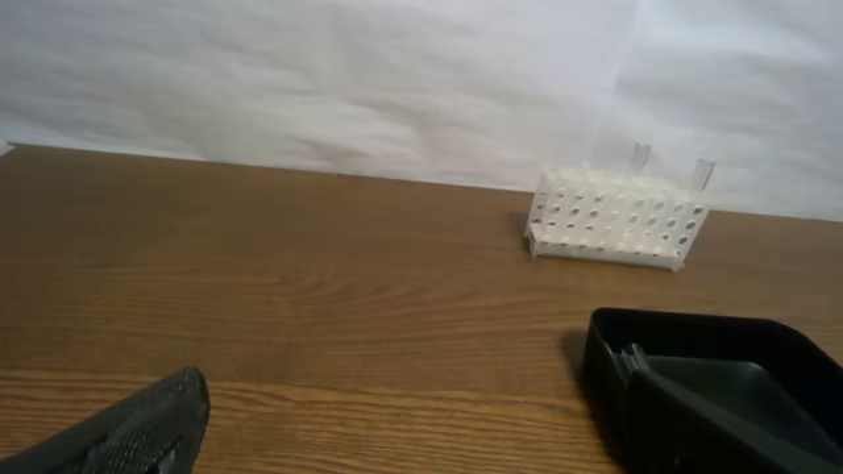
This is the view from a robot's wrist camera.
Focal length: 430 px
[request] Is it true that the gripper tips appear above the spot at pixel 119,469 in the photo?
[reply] Yes.
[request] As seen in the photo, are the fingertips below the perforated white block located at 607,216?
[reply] Yes.
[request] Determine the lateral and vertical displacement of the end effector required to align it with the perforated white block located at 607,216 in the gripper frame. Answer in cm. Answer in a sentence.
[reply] The alignment correction needed for the perforated white block located at 607,216 in the gripper's frame is 20.3 centimetres right and 11.1 centimetres down.
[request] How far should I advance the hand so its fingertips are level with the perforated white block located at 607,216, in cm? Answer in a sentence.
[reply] The approach-axis offset between the TCP and the perforated white block located at 607,216 is 36.3 centimetres.
